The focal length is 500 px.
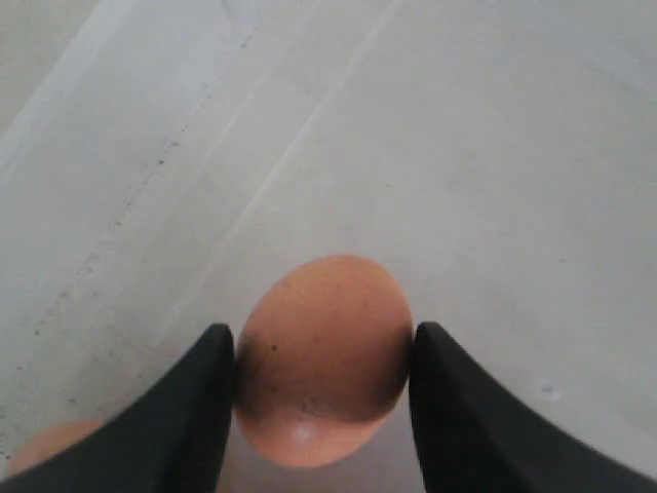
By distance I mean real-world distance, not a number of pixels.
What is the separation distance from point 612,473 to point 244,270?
13.0 cm

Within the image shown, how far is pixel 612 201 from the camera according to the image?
0.17 metres

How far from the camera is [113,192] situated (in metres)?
0.18

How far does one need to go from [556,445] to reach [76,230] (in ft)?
0.55

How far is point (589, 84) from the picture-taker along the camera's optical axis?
0.571ft

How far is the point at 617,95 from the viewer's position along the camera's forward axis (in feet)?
0.57

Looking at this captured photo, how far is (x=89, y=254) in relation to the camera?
0.596 ft

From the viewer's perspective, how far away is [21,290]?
18.3 centimetres

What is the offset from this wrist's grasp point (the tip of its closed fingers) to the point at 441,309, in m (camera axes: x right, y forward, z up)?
(0.039, 0.049, 0.004)

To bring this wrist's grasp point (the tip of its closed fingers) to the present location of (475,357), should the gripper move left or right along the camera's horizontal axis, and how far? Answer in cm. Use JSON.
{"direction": "right", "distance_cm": 4.9}

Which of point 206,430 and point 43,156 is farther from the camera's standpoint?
point 43,156

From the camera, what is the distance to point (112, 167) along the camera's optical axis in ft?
0.61

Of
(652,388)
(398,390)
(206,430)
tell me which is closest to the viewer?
(206,430)

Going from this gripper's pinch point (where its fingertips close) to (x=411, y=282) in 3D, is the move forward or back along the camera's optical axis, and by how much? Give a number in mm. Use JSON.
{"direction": "forward", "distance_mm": 51}

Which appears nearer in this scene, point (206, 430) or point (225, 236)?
point (206, 430)

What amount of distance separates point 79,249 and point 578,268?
6.76 inches

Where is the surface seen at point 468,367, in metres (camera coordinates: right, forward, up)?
(0.026, 0.095, -0.026)

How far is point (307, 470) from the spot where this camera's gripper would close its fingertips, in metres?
0.06

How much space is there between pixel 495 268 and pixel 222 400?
0.11m

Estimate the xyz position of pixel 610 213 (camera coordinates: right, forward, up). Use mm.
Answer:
(94, 169, 4)

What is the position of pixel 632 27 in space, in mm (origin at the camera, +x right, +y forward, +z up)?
(104, 173, 68)

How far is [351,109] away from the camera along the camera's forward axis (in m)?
0.18

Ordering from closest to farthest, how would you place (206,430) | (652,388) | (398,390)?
(206,430), (398,390), (652,388)

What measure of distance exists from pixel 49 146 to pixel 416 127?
0.443ft

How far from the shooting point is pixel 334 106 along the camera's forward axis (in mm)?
181

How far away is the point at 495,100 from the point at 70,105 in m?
0.15

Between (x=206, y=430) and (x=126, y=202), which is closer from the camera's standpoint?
(x=206, y=430)
